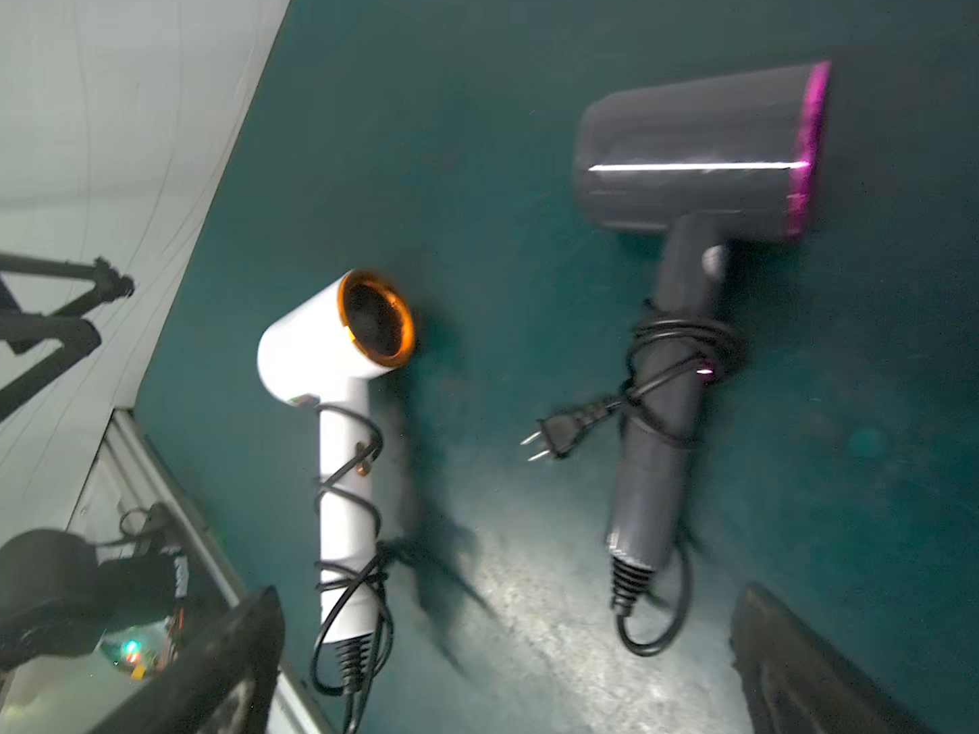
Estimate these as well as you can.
### Left or right of the claw is the grey hair dryer at [700, 149]? Format: JSON
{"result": "right"}

### Does the white hair dryer at [329, 338] lie left or right of the jaws? Format: JSON
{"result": "left"}

### how far forward must the claw go to be level with the grey hair dryer at [700, 149]
I need it in cm. Round it. Format: JSON
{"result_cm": 18}

### in gripper frame, up/down to the grey hair dryer at [700, 149] in cm? Round it. Format: JSON Count down as positive.
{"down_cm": -7}

### Along the gripper's forward direction, how far do the fingertips have left to the white hair dryer at [329, 338] in cm? Round it. Format: JSON
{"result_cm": 24}

